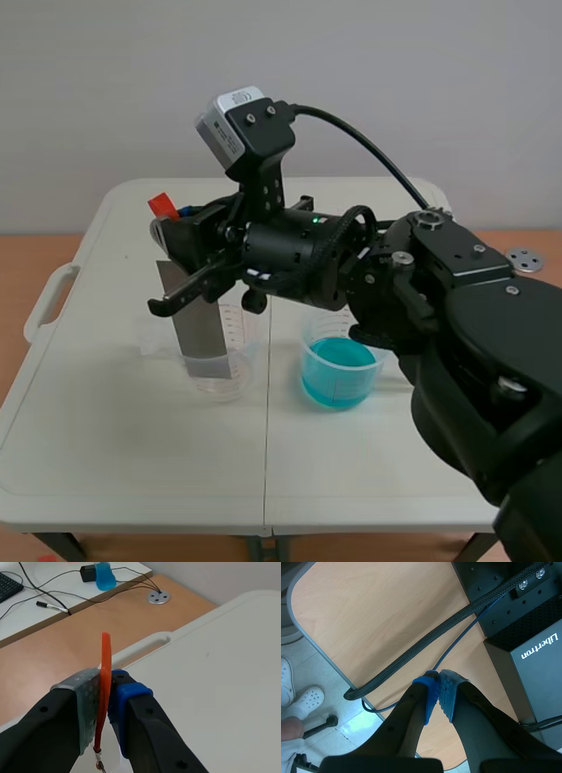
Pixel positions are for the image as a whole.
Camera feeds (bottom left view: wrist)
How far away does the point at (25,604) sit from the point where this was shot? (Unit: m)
0.932 meters.

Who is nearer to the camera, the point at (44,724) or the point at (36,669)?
The point at (44,724).

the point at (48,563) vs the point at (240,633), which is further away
The point at (48,563).

